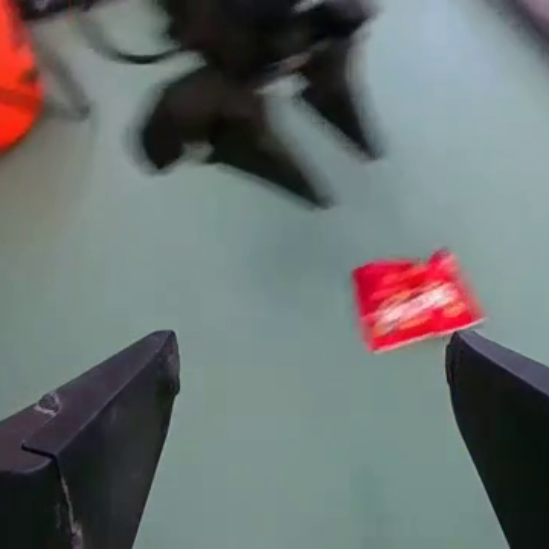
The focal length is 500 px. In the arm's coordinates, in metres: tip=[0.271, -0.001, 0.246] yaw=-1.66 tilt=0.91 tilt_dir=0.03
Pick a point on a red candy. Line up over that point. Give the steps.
Red candy: at (417, 302)
Spot straight below the gripper: (345, 501)
Offset right in the image ≈ 0.064 m
Offset up in the image ≈ 0.137 m
Image right, in the arm's axes = (cos(yaw), sin(yaw)) = (cos(-1.66), sin(-1.66)) = (-0.089, -0.996)
Image up, in the arm's axes = (-sin(yaw), cos(yaw)) = (0.996, -0.089)
Move = offset right × image right + offset up × image up = 0.064 × (-0.089, -0.996) + 0.137 × (0.996, -0.089) = (0.131, -0.076) m
Target = tip + move = (0.271, -0.001) + (0.131, -0.076) = (0.402, -0.077) m
Length of the move = √(0.131² + (-0.076)²) = 0.151 m
Lined up to begin with (within 0.02 m)? 0.151 ≥ 0.02, so no
